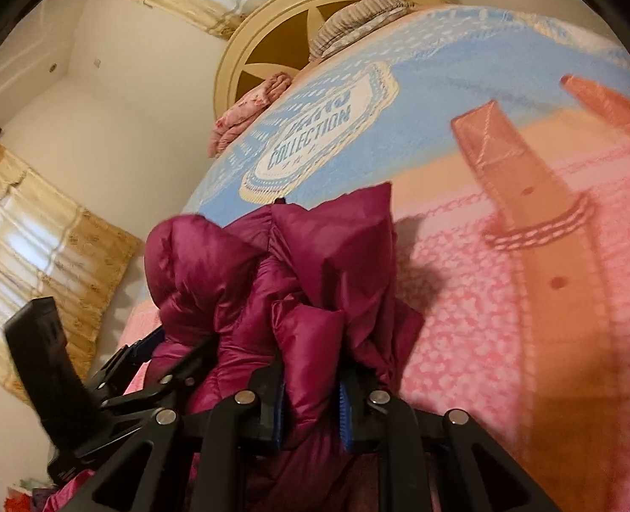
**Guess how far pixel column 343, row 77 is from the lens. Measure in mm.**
490 millimeters

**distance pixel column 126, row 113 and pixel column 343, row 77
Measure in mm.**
2349 millimeters

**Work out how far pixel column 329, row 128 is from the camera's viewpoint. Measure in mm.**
334 millimeters

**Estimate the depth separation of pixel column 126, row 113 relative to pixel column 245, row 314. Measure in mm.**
1561 millimeters

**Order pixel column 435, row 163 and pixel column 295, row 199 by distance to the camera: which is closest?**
pixel column 435, row 163

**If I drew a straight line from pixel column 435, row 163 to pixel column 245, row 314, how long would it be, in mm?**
148 millimeters

